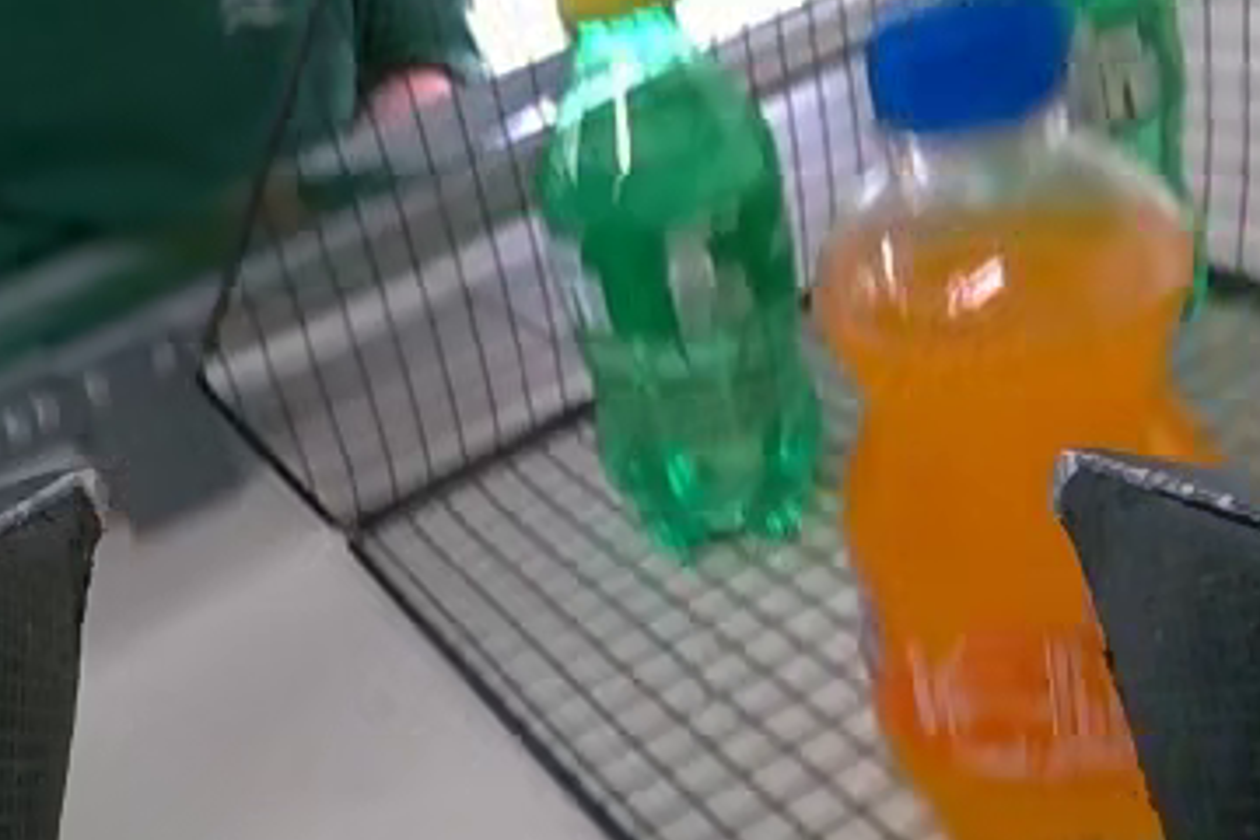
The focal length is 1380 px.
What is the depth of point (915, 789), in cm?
26.1
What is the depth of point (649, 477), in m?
0.372
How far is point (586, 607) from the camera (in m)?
0.366
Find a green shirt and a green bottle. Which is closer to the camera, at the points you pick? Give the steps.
Green shirt: at (1, 50), depth ≈ 83.2 cm
Green bottle: at (663, 183), depth ≈ 32.4 cm
Comparison: 32.4 < 83.2
Closer to the camera: green bottle
